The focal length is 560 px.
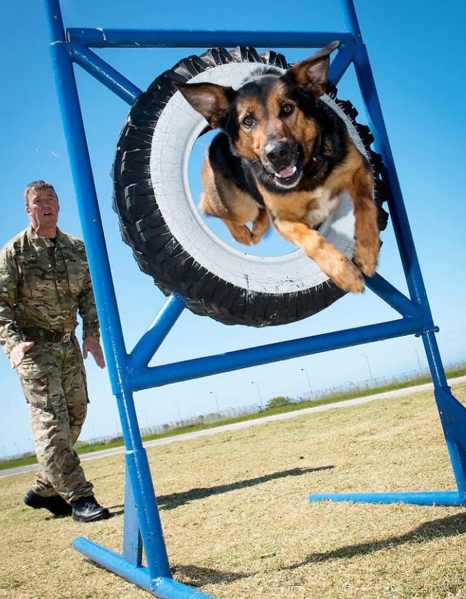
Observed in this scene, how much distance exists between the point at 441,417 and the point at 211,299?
1.22m

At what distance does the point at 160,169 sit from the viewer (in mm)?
2150

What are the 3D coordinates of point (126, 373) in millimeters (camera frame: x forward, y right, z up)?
(2093, -399, -278)

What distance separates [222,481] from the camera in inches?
179

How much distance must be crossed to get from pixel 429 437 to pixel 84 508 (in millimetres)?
2610

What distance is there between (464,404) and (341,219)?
4.06m

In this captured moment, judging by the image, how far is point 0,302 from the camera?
155 inches

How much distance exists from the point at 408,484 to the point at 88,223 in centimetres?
212

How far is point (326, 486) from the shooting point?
3.36 meters

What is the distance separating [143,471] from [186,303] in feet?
2.15

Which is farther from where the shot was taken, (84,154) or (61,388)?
(61,388)

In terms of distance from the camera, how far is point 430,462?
3450 millimetres

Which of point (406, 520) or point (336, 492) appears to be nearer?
point (406, 520)

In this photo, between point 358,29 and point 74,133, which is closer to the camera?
point 74,133

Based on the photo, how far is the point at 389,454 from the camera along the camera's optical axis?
3957 millimetres

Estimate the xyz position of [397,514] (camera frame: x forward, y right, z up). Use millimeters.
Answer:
(2438, 716, -935)

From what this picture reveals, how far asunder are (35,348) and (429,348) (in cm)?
281

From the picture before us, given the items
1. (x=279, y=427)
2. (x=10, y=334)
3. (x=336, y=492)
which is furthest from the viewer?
(x=279, y=427)

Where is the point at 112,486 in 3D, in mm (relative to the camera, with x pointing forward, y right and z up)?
(5463, -1182, -1828)

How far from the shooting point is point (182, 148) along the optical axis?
7.23 feet

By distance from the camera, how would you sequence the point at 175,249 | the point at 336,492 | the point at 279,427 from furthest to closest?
the point at 279,427 > the point at 336,492 > the point at 175,249

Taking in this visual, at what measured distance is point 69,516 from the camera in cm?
423

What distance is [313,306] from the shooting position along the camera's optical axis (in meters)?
2.30
